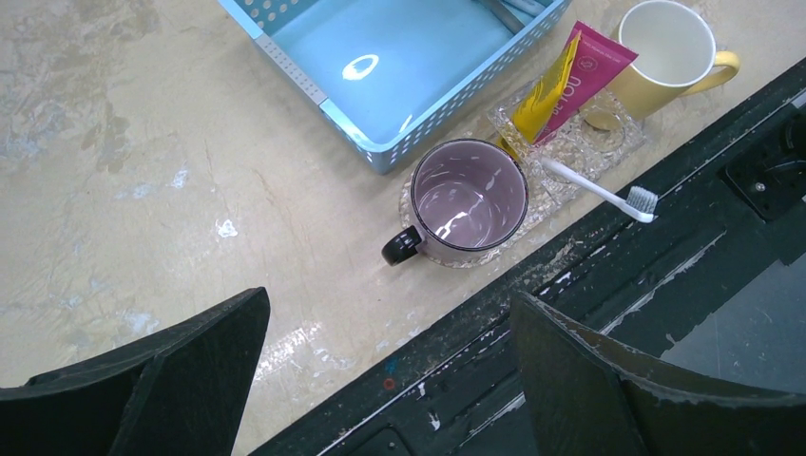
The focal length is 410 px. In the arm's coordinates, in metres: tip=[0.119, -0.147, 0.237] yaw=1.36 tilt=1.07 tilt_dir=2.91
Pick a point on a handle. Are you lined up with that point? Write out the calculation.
Handle: at (398, 251)
Where the gripper would land, going straight down: (389, 316)
Offset right in the image ≈ 0.006 m
Offset up in the image ≈ 0.046 m
Image right, in the arm's axes = (cos(yaw), sin(yaw)) = (cos(1.36), sin(1.36)) = (0.209, 0.978)
Image up, in the arm's axes = (-sin(yaw), cos(yaw)) = (-0.978, 0.209)
Move = offset right × image right + offset up × image up = 0.006 × (0.209, 0.978) + 0.046 × (-0.978, 0.209) = (-0.044, 0.015) m
Target = tip + move = (0.119, -0.147) + (-0.044, 0.015) = (0.075, -0.132) m
Distance to move = √((-0.044)² + 0.015²) = 0.046 m
Lined up (within 0.02 m)? 0.046 ≥ 0.02, so no
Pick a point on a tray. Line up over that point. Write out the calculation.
Tray: at (387, 61)
Where the gripper would land, going straight down: (389, 316)
Offset right in the image ≈ -0.006 m
Offset up in the image ≈ 0.261 m
Image right, in the arm's axes = (cos(yaw), sin(yaw)) = (cos(1.36), sin(1.36)) = (0.209, 0.978)
Image up, in the arm's axes = (-sin(yaw), cos(yaw)) = (-0.978, 0.209)
Move = offset right × image right + offset up × image up = -0.006 × (0.209, 0.978) + 0.261 × (-0.978, 0.209) = (-0.257, 0.049) m
Target = tip + move = (0.119, -0.147) + (-0.257, 0.049) = (-0.138, -0.098) m
Distance to move = √((-0.257)² + 0.049²) = 0.262 m
Lined up before moving (within 0.02 m)? 0.262 ≥ 0.02, so no
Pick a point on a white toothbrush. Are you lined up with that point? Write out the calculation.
White toothbrush: at (639, 204)
Where the gripper would land, going straight down: (389, 316)
Offset right in the image ≈ 0.148 m
Offset up in the image ≈ 0.061 m
Image right, in the arm's axes = (cos(yaw), sin(yaw)) = (cos(1.36), sin(1.36)) = (0.209, 0.978)
Image up, in the arm's axes = (-sin(yaw), cos(yaw)) = (-0.978, 0.209)
Move = offset right × image right + offset up × image up = 0.148 × (0.209, 0.978) + 0.061 × (-0.978, 0.209) = (-0.029, 0.157) m
Target = tip + move = (0.119, -0.147) + (-0.029, 0.157) = (0.090, 0.010) m
Distance to move = √((-0.029)² + 0.157²) = 0.160 m
Lined up (within 0.02 m)? 0.160 ≥ 0.02, so no
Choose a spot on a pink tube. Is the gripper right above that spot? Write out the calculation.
Pink tube: at (603, 57)
Where the gripper would land, going straight down: (389, 316)
Offset right in the image ≈ 0.144 m
Offset up in the image ≈ 0.170 m
Image right, in the arm's axes = (cos(yaw), sin(yaw)) = (cos(1.36), sin(1.36)) = (0.209, 0.978)
Image up, in the arm's axes = (-sin(yaw), cos(yaw)) = (-0.978, 0.209)
Move = offset right × image right + offset up × image up = 0.144 × (0.209, 0.978) + 0.170 × (-0.978, 0.209) = (-0.136, 0.176) m
Target = tip + move = (0.119, -0.147) + (-0.136, 0.176) = (-0.017, 0.029) m
Distance to move = √((-0.136)² + 0.176²) = 0.222 m
Lined up (within 0.02 m)? 0.222 ≥ 0.02, so no
